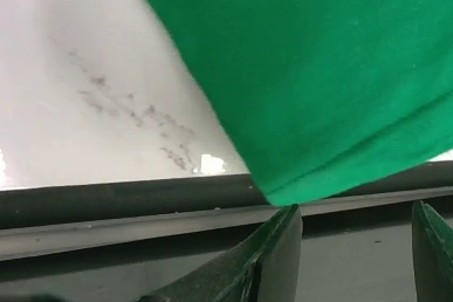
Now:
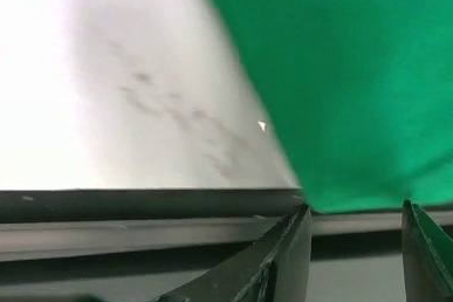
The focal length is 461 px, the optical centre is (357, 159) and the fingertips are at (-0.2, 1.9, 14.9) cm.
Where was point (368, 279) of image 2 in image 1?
[335, 255]
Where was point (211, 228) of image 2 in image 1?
[174, 222]
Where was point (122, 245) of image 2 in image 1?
[87, 242]
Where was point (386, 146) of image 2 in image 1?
[320, 129]
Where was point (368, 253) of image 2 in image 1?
[334, 231]
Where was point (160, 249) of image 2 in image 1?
[126, 244]
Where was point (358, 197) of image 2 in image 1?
[305, 178]
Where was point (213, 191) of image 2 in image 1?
[170, 182]
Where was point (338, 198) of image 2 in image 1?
[287, 180]
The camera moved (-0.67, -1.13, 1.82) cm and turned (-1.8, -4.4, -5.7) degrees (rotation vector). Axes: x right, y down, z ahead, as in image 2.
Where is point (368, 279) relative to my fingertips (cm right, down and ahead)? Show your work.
Same point in image 1: (335, 255)
Lens distortion: small
Corrected for the turn = (335, 255) rotated by (1.8, 4.4, 5.7) degrees = (362, 239)
Shift in y = 239 - 279 = -40 px
Pixels from centre = 239 - 159 = 80 px
Depth = (focal length * move down - pixels from centre * move ahead) / shift = (461 * (-1.13) - 80 * 1.82) / (-40) = (-520.93 - 145.6) / (-40) = -666.53 / (-40) = 16.7 cm
Right of the camera = (x - centre x) * depth / focal length = (368 - 357) * 16.7 / 461 = 0.4 cm
Down from the camera = (y - centre y) * depth / focal length = (279 - 159) * 16.7 / 461 = 4.3 cm
From the fingertips = (right, down, depth) - fingertips = (0.4, 4.3, 16.7) - (-0.2, 1.9, 14.9) = (0.6, 2.4, 1.8) cm
Would the fingertips close on that exact spot? no
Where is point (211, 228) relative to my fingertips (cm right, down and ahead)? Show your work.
Same point in image 1: (174, 222)
Lens distortion: small
Corrected for the turn = (174, 222) rotated by (1.8, 4.4, 5.7) degrees = (210, 190)
Shift in y = 190 - 228 = -38 px
Pixels from centre = 190 - 159 = 31 px
Depth = (focal length * move down - pixels from centre * move ahead) / shift = (461 * (-1.13) - 31 * 1.82) / (-38) = (-520.93 - 56.42) / (-38) = -577.35 / (-38) = 15.2 cm
Right of the camera = (x - centre x) * depth / focal length = (211 - 357) * 15.2 / 461 = -4.8 cm
Down from the camera = (y - centre y) * depth / focal length = (228 - 159) * 15.2 / 461 = 2.3 cm
From the fingertips = (right, down, depth) - fingertips = (-4.8, 2.3, 15.2) - (-0.2, 1.9, 14.9) = (-4.6, 0.4, 0.3) cm
Would the fingertips close on that exact spot? maybe
